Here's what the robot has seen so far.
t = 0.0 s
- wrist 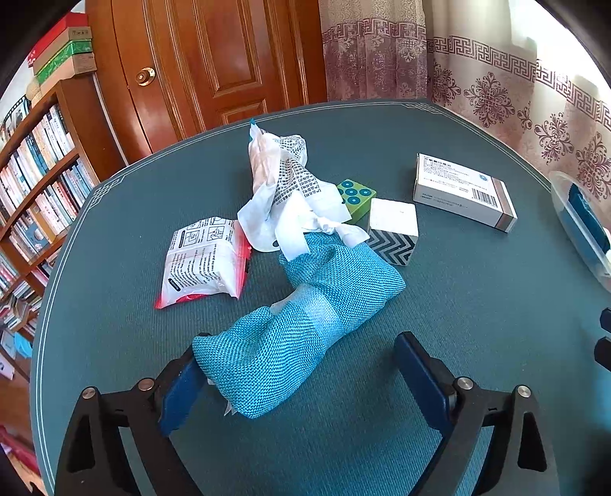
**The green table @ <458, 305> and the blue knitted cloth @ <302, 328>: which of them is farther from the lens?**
green table

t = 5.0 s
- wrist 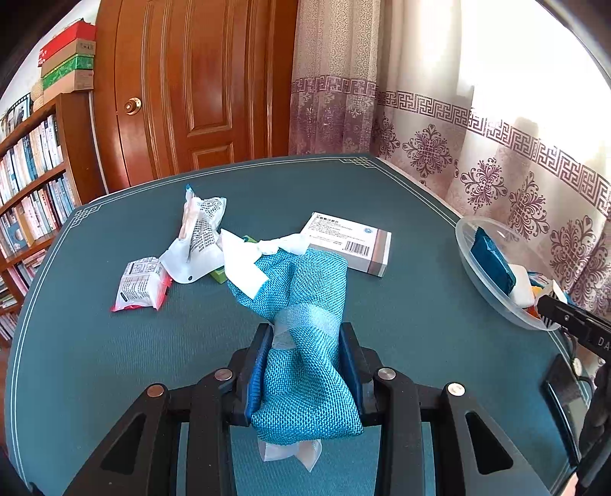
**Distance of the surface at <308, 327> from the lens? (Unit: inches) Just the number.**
3.8

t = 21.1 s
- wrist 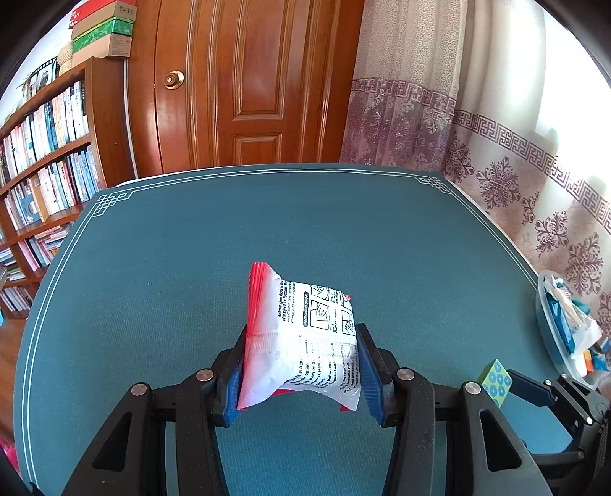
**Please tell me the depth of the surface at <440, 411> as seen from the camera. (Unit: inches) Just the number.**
2.5

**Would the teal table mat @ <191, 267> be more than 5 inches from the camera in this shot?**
yep

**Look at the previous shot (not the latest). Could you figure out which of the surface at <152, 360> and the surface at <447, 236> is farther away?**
surface at <447, 236>

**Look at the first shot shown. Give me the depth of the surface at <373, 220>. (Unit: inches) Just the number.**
5.2

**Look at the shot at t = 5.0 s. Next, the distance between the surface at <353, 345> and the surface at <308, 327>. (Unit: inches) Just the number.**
0.8

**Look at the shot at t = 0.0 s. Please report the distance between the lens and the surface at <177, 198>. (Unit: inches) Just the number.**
8.7

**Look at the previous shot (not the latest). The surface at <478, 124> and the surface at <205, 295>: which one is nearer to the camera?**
surface at <205, 295>

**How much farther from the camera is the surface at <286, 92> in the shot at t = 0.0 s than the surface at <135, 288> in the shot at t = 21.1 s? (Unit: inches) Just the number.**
20.6

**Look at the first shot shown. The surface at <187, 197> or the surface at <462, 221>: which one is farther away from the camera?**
surface at <187, 197>

